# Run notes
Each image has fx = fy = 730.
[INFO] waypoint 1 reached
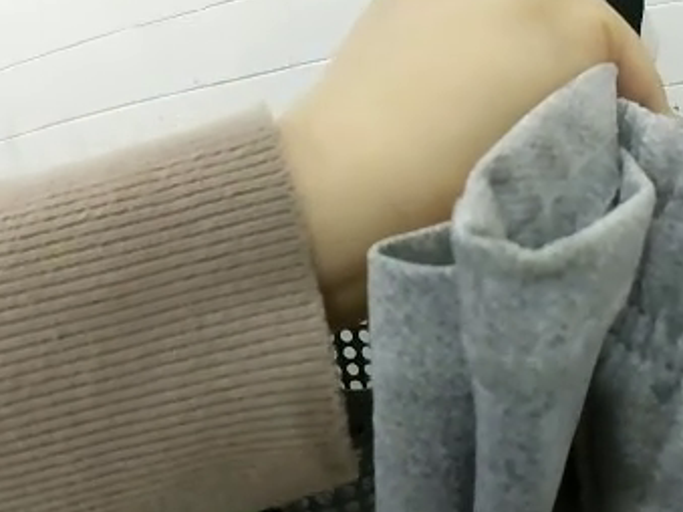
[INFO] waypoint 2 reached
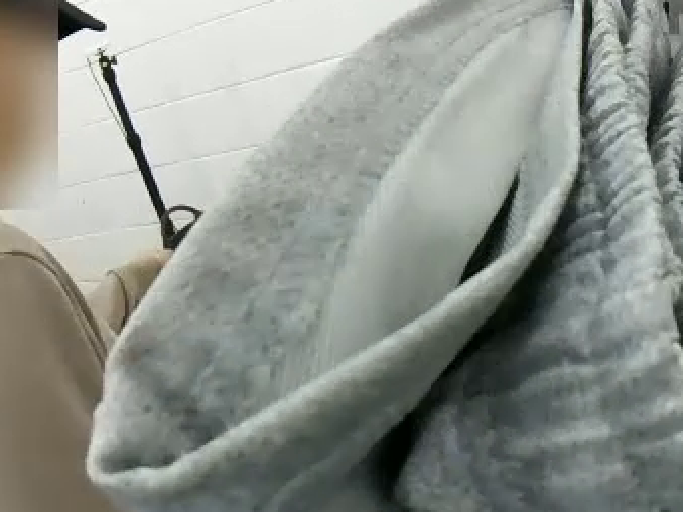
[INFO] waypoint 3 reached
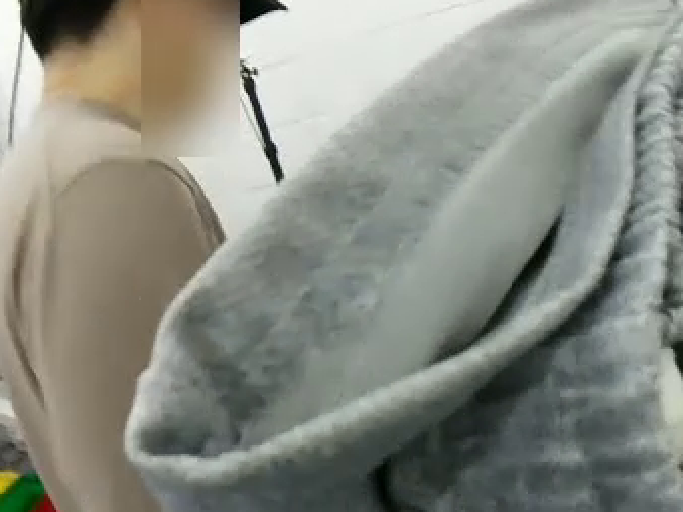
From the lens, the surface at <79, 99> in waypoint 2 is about 2.29 m away.
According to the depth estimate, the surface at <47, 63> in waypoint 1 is 1.85 m from the camera.
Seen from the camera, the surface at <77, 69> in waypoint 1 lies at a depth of 1.84 m.
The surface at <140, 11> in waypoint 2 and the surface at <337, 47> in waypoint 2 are 0.64 m apart.
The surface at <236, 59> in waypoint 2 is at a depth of 1.98 m.
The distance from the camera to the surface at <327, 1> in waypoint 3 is 2.01 m.
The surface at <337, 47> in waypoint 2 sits 1.86 m from the camera.
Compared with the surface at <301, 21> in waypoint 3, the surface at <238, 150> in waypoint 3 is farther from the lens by 0.34 m.
